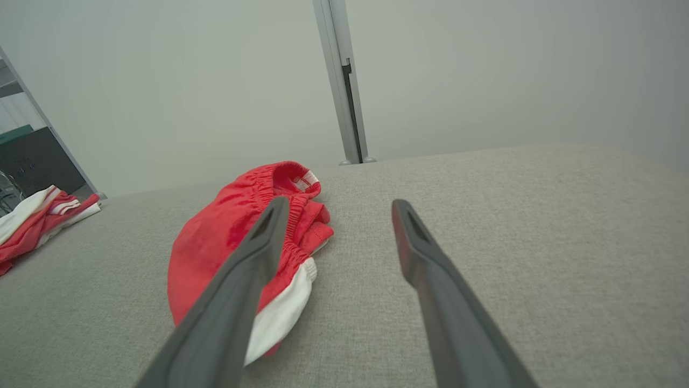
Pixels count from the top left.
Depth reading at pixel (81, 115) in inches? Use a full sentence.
Seen from the camera, pixel (81, 115) lies at a depth of 31.6 in.

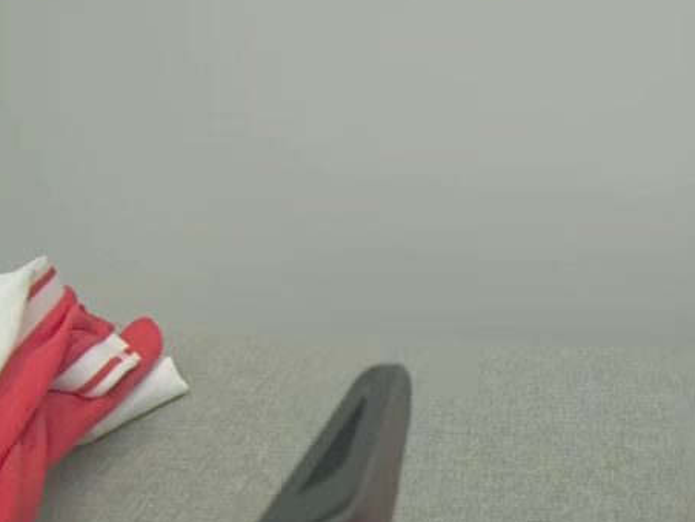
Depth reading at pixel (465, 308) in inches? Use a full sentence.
Seen from the camera, pixel (465, 308) lies at a depth of 28.7 in.

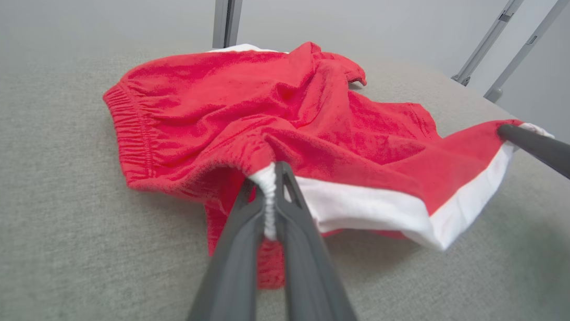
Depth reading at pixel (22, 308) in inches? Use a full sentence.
Seen from the camera, pixel (22, 308) lies at a depth of 3.9 in.

